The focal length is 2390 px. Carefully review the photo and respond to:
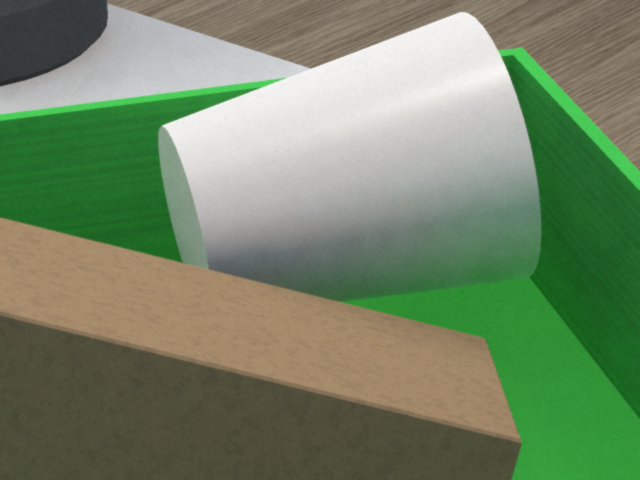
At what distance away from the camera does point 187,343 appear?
1.909ft

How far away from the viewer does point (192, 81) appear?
3.130 feet

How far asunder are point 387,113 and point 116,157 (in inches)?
4.40

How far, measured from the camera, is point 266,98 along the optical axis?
2.270 feet

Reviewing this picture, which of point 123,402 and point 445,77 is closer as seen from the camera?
point 123,402

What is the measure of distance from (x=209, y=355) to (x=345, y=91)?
135 millimetres

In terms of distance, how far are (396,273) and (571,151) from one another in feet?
0.26

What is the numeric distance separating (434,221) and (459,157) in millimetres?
20

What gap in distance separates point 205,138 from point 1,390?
5.38 inches

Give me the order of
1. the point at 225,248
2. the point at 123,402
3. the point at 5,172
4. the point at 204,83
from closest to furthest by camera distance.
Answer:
the point at 123,402 → the point at 225,248 → the point at 5,172 → the point at 204,83

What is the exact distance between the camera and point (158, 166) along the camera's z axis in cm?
75.9

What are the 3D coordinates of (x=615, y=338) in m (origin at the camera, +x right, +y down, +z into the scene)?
(0.089, 0.030, 0.720)

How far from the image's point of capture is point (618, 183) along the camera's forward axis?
0.70 m

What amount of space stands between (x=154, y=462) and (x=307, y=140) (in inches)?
5.37

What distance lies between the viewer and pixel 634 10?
10.209 feet

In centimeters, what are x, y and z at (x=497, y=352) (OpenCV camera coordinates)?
(5.6, 3.5, 74.7)

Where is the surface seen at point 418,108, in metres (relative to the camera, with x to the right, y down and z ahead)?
(0.028, -0.037, 0.680)

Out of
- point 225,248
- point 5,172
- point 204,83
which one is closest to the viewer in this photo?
point 225,248

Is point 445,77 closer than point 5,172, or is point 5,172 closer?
point 445,77

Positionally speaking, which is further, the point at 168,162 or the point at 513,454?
the point at 168,162

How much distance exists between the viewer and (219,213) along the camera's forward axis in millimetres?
673

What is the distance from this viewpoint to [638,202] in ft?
2.25

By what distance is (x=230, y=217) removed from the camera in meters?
0.67
